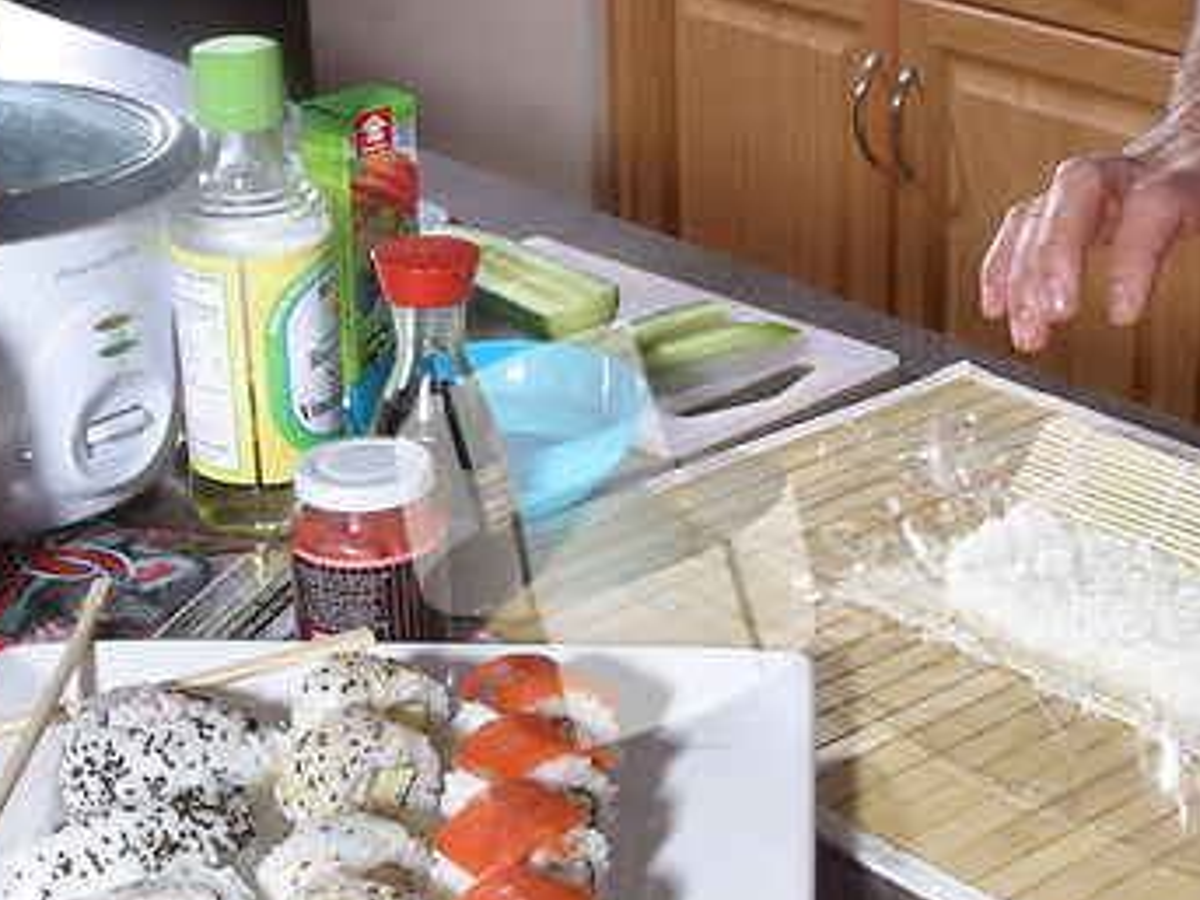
**Question:** camera to the blue plastic bowl at (x=547, y=414) distance pls
**Answer:** About 51.3 in from the camera.

**Question:** need distance the soy sauce bottle at (x=449, y=418) to the wooden chopstick at (x=40, y=716)
**Answer:** 8.4 in

**Question:** If you measured straight from pixel (x=921, y=663) to pixel (x=729, y=351) with a ruler, what would you get?
**Answer:** 10.4 in or so.

**Question:** Work out how far the wooden chopstick at (x=40, y=716) is from the camera's viewpoint.
**Answer:** Looks like 41.3 in.

**Question:** distance camera the soy sauce bottle at (x=449, y=418)
**Answer:** That's 46.9 in.

**Question:** Check whether the distance from the camera to pixel (x=858, y=649) is below 80 in.
**Answer:** yes

**Question:** What depth does the camera see pixel (x=921, y=663) at?
**Answer:** It's 46.1 in away.

